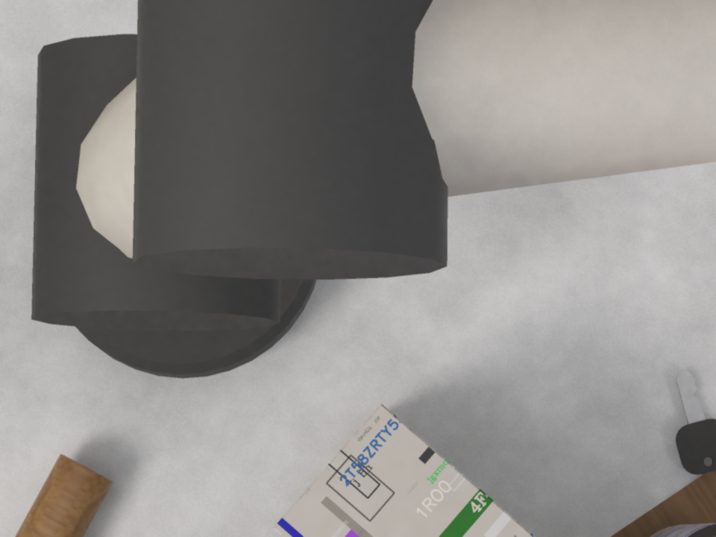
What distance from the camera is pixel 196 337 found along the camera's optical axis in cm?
111.1

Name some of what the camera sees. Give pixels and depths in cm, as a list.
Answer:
- key [696,431]: 114.0 cm

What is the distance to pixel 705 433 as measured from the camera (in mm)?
1140

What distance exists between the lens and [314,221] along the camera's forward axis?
725mm

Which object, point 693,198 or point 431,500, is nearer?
point 431,500

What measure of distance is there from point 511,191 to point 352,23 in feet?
1.399

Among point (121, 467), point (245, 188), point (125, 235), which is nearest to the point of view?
point (245, 188)

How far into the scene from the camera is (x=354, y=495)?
1.046 meters

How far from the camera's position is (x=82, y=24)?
1159 mm

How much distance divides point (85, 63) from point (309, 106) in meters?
0.232

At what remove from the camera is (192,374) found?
112.2 centimetres

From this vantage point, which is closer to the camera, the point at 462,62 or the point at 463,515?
the point at 462,62

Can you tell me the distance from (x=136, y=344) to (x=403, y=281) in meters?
0.119

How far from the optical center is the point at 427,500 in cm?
104.6

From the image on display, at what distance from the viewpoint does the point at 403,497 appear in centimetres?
104.6

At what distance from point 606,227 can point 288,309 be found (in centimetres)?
14.4

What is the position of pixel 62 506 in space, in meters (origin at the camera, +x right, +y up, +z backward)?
(-0.121, -0.097, -1.113)

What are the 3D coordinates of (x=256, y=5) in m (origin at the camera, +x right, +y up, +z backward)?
(-0.027, 0.071, -0.731)
